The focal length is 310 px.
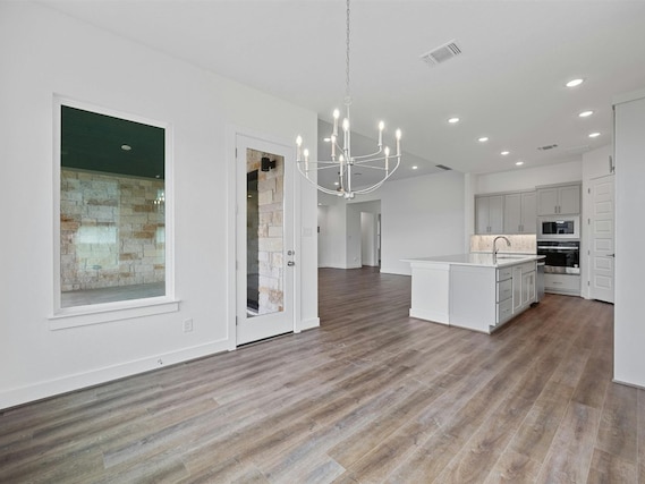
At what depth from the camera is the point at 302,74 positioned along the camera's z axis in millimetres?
3277

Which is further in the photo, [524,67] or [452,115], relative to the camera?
[452,115]

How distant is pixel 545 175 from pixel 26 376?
9297 mm

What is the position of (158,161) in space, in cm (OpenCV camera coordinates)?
(-162, -80, 306)

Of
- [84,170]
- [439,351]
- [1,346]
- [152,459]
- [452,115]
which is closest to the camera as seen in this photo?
[152,459]

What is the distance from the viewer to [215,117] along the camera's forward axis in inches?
130

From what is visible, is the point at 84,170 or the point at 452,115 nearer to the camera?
the point at 84,170

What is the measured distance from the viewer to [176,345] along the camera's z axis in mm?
3035

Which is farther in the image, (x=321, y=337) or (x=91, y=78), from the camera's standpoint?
(x=321, y=337)

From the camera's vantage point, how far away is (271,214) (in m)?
3.87

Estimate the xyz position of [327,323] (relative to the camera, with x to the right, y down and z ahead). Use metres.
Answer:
(0.07, 1.19, 4.45)

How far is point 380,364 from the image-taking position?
3.02m

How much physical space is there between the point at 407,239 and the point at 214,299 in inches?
305

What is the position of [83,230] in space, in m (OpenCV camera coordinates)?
(-2.09, -0.10, 2.71)

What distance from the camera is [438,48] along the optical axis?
110 inches

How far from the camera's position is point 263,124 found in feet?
12.1

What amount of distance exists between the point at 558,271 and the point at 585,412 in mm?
5641

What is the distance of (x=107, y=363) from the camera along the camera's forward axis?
2652 millimetres

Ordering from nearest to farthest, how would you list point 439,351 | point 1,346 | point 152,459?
point 152,459 < point 1,346 < point 439,351

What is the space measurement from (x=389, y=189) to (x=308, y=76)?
7.53 m

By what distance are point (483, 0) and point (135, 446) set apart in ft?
12.5

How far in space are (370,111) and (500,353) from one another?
3.39 metres

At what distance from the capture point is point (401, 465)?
1.68m
